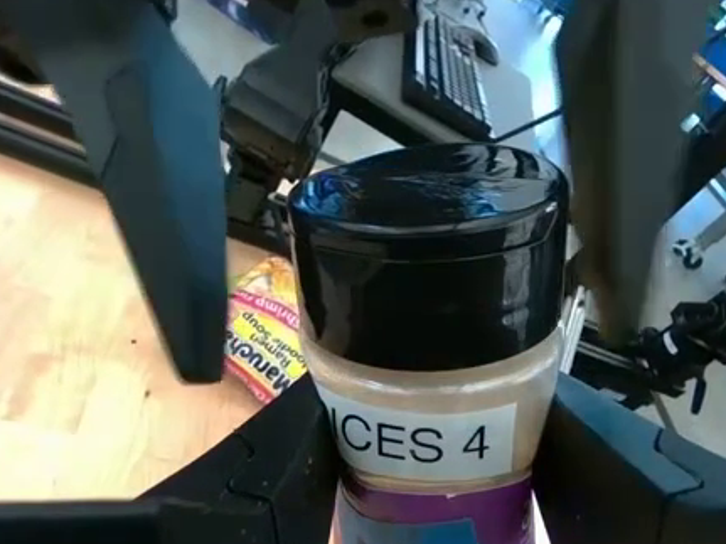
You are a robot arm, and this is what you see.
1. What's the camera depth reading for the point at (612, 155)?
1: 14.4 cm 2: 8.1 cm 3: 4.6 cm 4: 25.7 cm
2
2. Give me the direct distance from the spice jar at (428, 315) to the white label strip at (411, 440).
2.0 cm.
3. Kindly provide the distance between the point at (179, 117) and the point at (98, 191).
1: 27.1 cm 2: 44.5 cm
2
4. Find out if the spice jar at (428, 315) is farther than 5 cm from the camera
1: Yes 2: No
1
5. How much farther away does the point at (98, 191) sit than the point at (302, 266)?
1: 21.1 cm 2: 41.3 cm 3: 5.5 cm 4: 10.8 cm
2
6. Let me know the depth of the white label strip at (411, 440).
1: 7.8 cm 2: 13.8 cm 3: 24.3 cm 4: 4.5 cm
1
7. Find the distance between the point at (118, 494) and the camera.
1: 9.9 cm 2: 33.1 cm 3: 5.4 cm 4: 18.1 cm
2
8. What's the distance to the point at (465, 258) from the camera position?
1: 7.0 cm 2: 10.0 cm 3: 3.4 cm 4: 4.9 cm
1
